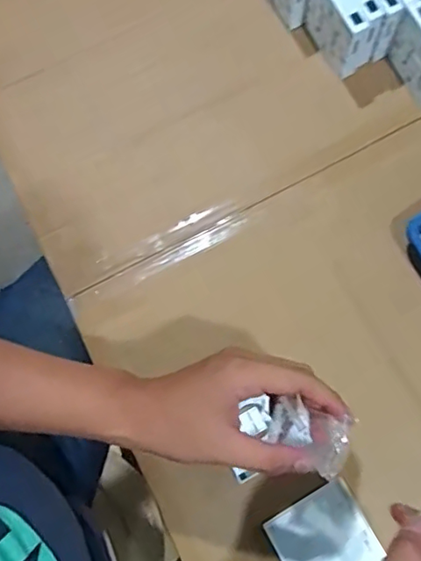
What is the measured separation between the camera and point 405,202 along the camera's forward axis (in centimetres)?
58.3

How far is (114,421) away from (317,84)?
1.461 ft

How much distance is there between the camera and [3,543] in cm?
32.0

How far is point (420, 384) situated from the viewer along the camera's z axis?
582mm

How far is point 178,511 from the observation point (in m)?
0.529

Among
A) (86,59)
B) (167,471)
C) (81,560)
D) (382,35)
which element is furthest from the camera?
(86,59)

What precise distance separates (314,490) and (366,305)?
0.203 m

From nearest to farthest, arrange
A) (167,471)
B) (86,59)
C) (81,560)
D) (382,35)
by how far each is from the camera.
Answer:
(81,560) → (167,471) → (382,35) → (86,59)

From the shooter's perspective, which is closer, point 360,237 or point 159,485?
point 159,485

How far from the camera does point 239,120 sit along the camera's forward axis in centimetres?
62.5

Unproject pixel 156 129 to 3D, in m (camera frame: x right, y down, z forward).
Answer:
(-0.063, -0.178, 0.641)

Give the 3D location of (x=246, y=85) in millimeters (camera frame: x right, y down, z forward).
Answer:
(43, -232, 639)

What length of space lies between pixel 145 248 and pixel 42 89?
244mm

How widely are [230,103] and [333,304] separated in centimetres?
26.2

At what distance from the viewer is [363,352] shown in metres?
0.605

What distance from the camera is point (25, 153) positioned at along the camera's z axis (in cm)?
67.2

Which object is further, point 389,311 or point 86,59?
point 86,59

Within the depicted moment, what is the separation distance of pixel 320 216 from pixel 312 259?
4.9 cm

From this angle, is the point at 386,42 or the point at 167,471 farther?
the point at 386,42

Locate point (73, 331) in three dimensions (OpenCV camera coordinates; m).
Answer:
(-0.145, 0.053, 0.593)

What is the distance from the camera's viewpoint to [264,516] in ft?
1.710

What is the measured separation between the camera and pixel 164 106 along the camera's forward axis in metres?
0.648

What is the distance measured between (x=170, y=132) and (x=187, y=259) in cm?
15.5
